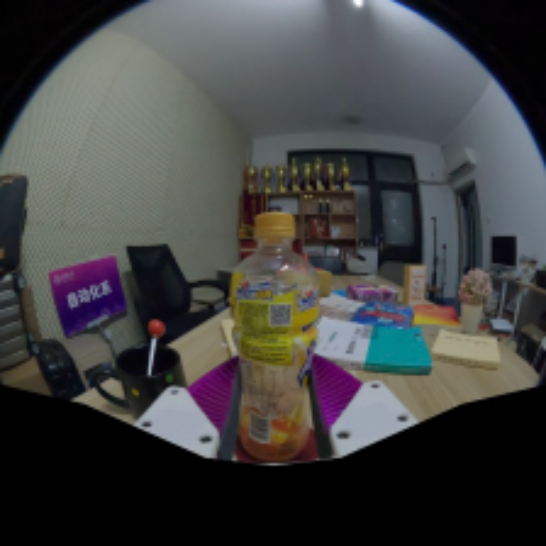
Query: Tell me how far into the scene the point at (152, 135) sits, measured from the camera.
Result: 1.36 metres
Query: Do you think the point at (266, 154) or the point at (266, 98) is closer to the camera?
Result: The point at (266, 98)
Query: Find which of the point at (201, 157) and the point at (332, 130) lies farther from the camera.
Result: The point at (332, 130)
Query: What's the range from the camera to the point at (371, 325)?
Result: 0.47 metres
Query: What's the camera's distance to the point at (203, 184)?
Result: 2.30 metres
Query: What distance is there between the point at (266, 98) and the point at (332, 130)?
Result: 1.42 metres
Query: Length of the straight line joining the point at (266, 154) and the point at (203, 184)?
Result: 1.72 metres
